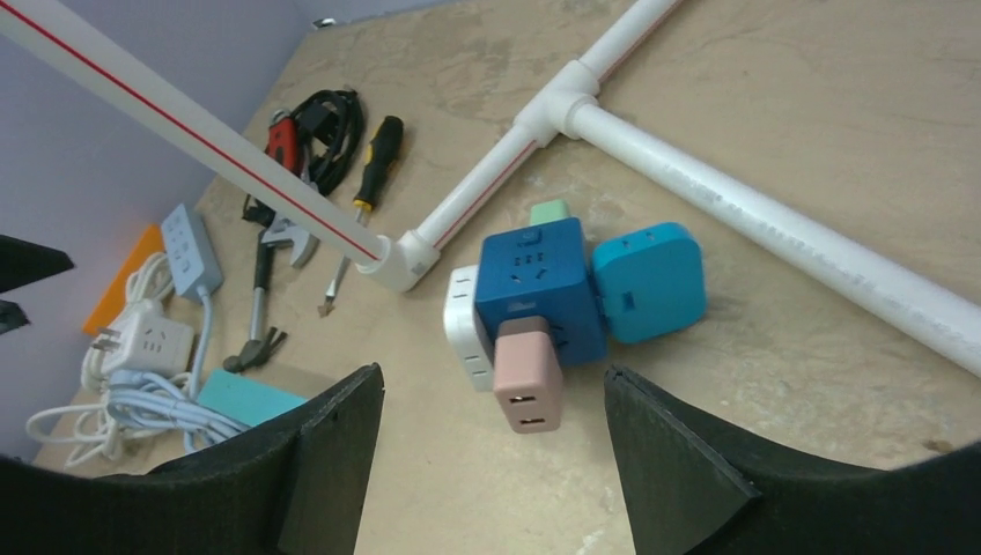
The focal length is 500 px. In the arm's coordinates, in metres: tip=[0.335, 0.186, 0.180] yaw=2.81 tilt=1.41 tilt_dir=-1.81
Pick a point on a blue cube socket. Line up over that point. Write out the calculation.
Blue cube socket: pixel (532, 274)
Going straight down, the gripper lands at: (641, 476)
Offset right in the picture ≈ -0.020 m
Offset up in the picture ≈ 0.086 m
Picture right, in the arm's axes = (cos(yaw), sin(yaw)) = (cos(2.81), sin(2.81)) = (-0.946, 0.326)
Picture up, in the arm's axes = (-sin(yaw), cos(yaw)) = (-0.326, -0.946)
Move = offset right * picture right + offset up * picture up = -0.020 * (-0.946, 0.326) + 0.086 * (-0.326, -0.946) = (-0.009, -0.088) m
New position = tip + move = (0.335, 0.186) + (-0.009, -0.088) = (0.326, 0.098) m
Length of the move = sqrt((-0.009)^2 + (-0.088)^2) = 0.088 m
Lined up before moving (within 0.02 m)? 0.088 >= 0.02, so no
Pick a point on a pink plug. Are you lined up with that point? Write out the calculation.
Pink plug: pixel (525, 361)
Going straight down, the gripper lands at: (641, 476)
Offset right in the picture ≈ -0.026 m
Offset up in the picture ≈ 0.039 m
Picture right, in the arm's axes = (cos(yaw), sin(yaw)) = (cos(2.81), sin(2.81)) = (-0.946, 0.326)
Picture up, in the arm's axes = (-sin(yaw), cos(yaw)) = (-0.326, -0.946)
Move = offset right * picture right + offset up * picture up = -0.026 * (-0.946, 0.326) + 0.039 * (-0.326, -0.946) = (0.012, -0.045) m
New position = tip + move = (0.335, 0.186) + (0.012, -0.045) = (0.347, 0.141) m
Length of the move = sqrt(0.012^2 + (-0.045)^2) = 0.047 m
Lined up (within 0.02 m)? 0.047 >= 0.02, so no
